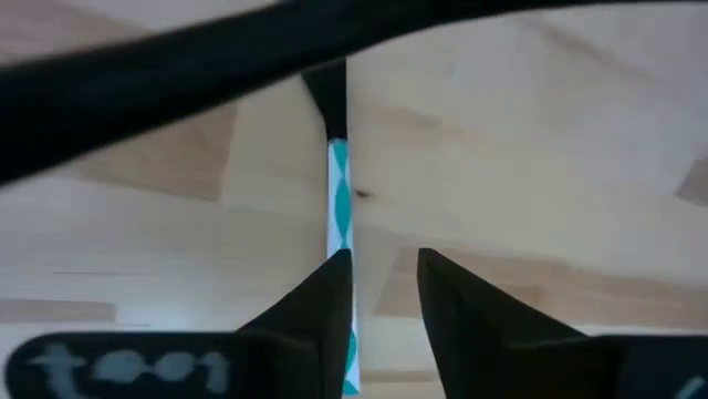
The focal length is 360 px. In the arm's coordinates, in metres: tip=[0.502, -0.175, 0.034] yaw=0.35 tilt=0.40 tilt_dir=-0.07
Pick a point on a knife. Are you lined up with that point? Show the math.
Knife: at (336, 205)
Spot straight below the gripper: (356, 219)
Gap right in the image ≈ -0.008 m
Gap up in the image ≈ 0.008 m
Image right, in the arm's axes = (cos(yaw), sin(yaw)) = (cos(0.35), sin(0.35)) = (0.939, 0.343)
Image up, in the arm's axes = (-sin(yaw), cos(yaw)) = (-0.343, 0.939)
Move = gap right * image right + gap up * image up = -0.008 * (0.939, 0.343) + 0.008 * (-0.343, 0.939) = (-0.010, 0.005) m
New position = tip + move = (0.502, -0.175) + (-0.010, 0.005) = (0.492, -0.170) m
Length of the move = sqrt((-0.010)^2 + 0.005^2) = 0.011 m
Lined up (within 0.02 m)? 0.011 < 0.02, so yes
